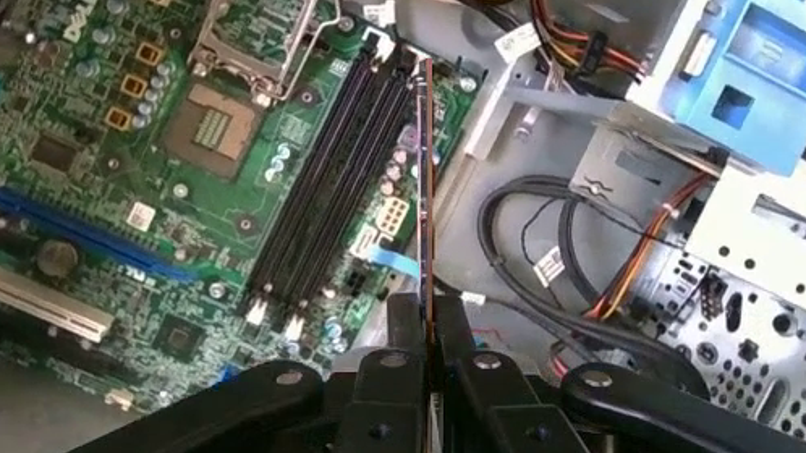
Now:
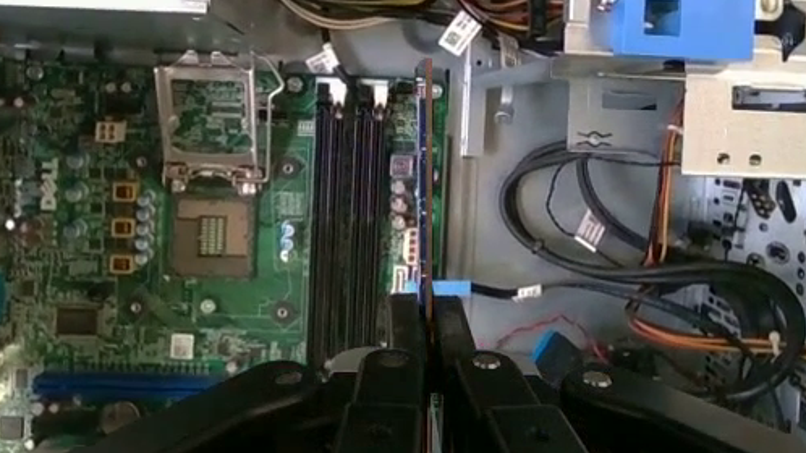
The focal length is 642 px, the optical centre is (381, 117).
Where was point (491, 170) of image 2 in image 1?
[484, 176]
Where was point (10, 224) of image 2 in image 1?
[30, 38]
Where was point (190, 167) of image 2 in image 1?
[218, 57]
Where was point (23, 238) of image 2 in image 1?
[36, 56]
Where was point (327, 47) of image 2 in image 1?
[390, 3]
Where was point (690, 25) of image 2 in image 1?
[752, 124]
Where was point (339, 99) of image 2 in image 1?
[382, 55]
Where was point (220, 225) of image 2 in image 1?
[223, 122]
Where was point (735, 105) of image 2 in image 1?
[754, 210]
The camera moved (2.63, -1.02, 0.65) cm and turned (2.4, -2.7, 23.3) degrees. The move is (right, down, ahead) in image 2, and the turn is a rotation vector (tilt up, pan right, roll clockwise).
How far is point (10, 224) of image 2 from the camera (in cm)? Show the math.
Same point in image 1: (30, 38)
Lens distortion: small
With the camera's turn undone = (30, 38) rotated by (-2.4, 2.7, -23.3) degrees = (70, 202)
Shift in x = 70 - 10 = 60 px
Pixels from centre = 70 - 381 = -311 px
Depth = (focal length * move right - pixels from centre * move ahead) / shift = (642 * 2.63 - (-311) * 0.65) / 60 = (1688.46 - (-202.15)) / 60 = 1890.61 / 60 = 31.5 cm
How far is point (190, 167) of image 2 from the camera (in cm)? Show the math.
Same point in image 1: (218, 57)
Lens distortion: small
With the camera's turn undone = (218, 57) rotated by (-2.4, 2.7, -23.3) degrees = (244, 146)
Shift in x = 244 - 190 = 54 px
Pixels from centre = 244 - 381 = -137 px
Depth = (focal length * move right - pixels from centre * move ahead) / shift = (642 * 2.63 - (-137) * 0.65) / 54 = (1688.46 - (-89.05)) / 54 = 1777.51 / 54 = 32.9 cm
